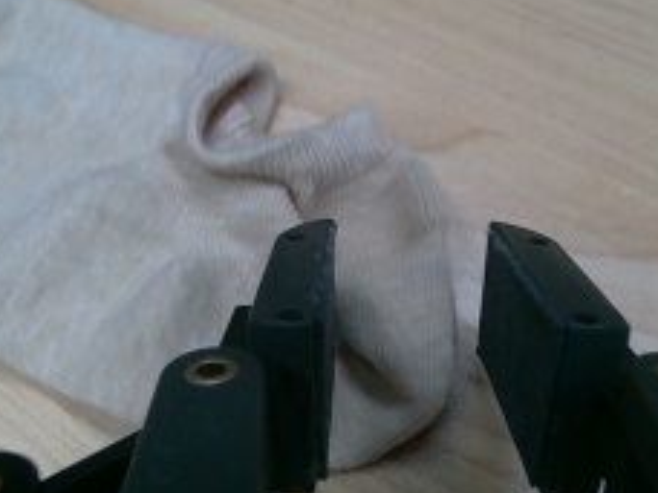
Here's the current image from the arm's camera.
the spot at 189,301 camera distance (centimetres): 10.2
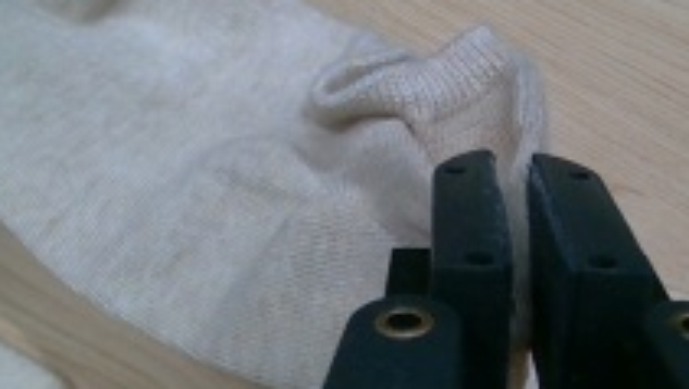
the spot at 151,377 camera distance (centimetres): 15.2
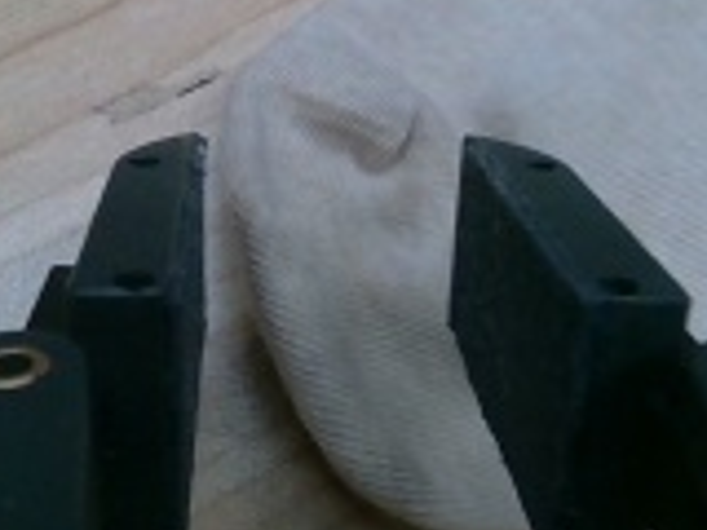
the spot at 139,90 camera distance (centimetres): 13.4
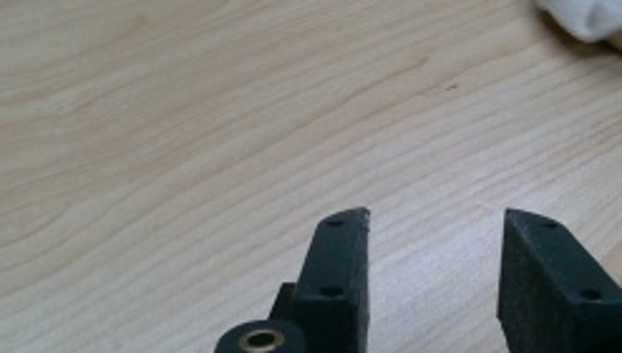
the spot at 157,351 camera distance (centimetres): 15.9
